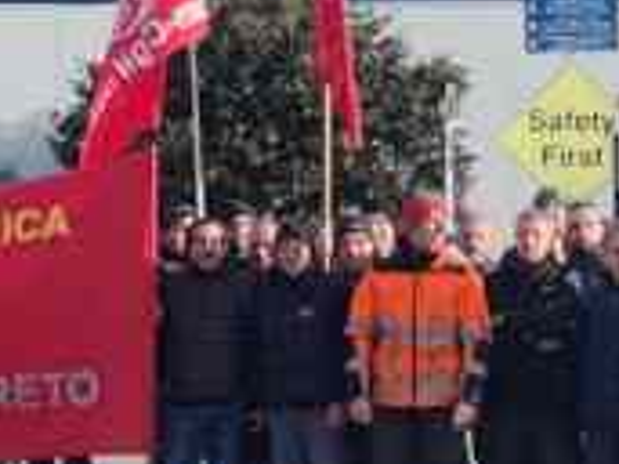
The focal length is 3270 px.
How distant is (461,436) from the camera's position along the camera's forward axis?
1534cm

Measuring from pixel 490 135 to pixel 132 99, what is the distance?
3129 cm

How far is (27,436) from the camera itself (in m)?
16.0

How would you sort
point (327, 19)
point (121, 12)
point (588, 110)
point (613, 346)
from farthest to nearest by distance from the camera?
point (588, 110)
point (327, 19)
point (121, 12)
point (613, 346)

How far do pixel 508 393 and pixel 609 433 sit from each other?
1.79 ft

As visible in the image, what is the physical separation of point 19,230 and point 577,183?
1243 centimetres

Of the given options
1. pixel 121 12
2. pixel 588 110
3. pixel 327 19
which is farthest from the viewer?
pixel 588 110

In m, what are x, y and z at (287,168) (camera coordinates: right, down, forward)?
(-0.22, -0.65, 33.66)

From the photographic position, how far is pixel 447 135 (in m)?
31.9

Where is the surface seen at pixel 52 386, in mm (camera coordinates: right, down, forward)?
(-1251, 752, 15958)

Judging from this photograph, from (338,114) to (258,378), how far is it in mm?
13795

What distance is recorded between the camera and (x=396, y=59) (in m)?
35.7

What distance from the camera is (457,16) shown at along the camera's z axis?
50.2m

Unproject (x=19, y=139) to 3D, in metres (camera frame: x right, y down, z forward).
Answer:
(-4.29, -1.37, 48.51)

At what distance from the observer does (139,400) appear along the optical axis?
51.5ft

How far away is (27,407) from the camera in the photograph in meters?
16.0

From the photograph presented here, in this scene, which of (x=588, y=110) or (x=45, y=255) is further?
(x=588, y=110)

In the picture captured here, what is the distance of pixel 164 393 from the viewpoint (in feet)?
52.5

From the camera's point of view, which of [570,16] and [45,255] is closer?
[45,255]

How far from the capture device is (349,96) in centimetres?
2295

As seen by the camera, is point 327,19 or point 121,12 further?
point 327,19

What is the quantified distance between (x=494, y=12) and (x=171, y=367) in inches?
1366

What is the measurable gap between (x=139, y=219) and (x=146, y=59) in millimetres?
1724
